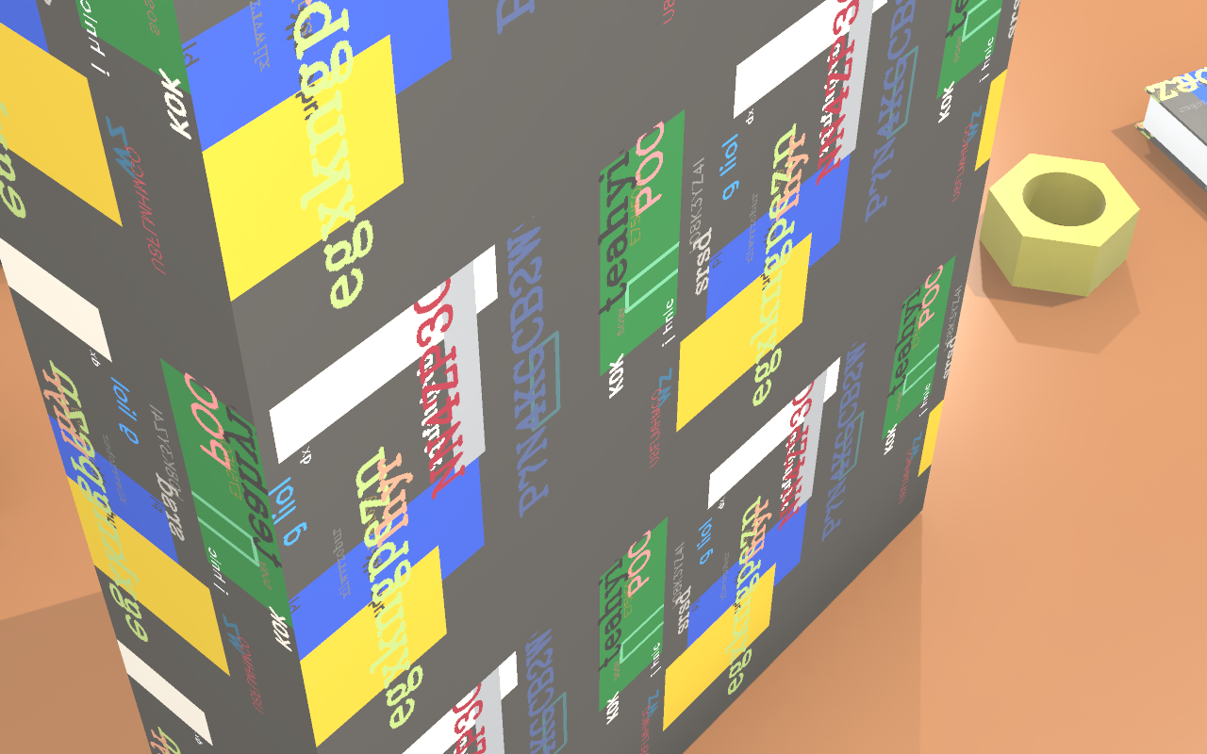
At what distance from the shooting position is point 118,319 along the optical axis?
272mm

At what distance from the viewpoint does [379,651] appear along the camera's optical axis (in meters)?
0.318

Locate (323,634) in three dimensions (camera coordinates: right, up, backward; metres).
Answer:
(-0.044, -0.041, -0.301)

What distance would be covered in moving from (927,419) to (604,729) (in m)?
0.123

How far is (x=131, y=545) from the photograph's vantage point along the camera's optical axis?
12.74 inches

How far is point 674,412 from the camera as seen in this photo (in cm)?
36.1

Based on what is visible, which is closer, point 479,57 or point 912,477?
point 479,57

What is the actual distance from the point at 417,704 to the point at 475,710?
0.87 inches

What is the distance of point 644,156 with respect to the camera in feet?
1.004

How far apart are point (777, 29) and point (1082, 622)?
226mm

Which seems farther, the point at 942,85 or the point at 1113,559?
the point at 1113,559

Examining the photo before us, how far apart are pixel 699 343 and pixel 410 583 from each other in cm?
7.5

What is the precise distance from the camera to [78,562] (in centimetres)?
49.9

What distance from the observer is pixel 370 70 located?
24.2cm

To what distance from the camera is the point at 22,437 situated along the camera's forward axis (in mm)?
529

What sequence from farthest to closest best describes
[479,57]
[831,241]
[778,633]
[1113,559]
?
[1113,559] → [778,633] → [831,241] → [479,57]

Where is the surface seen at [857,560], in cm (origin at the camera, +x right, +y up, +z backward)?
(6.5, -4.7, -48.9)

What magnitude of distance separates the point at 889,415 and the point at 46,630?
21.8cm

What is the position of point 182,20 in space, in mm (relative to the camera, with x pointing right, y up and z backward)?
(-47, 40, -212)

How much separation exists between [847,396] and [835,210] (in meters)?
0.066

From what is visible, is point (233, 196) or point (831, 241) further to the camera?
point (831, 241)

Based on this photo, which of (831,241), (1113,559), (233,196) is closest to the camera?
(233,196)

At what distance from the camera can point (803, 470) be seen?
42.9 centimetres
